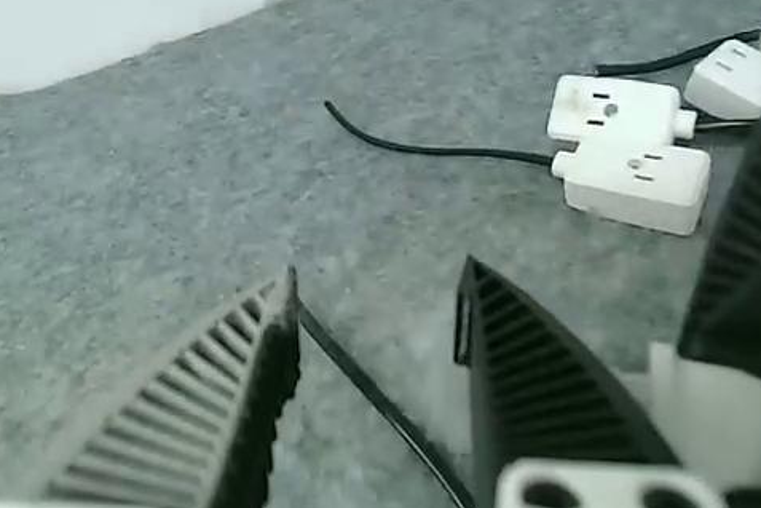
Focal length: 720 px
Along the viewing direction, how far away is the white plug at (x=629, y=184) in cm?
26.8
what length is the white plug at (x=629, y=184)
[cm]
5.6
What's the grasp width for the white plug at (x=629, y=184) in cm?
2.8
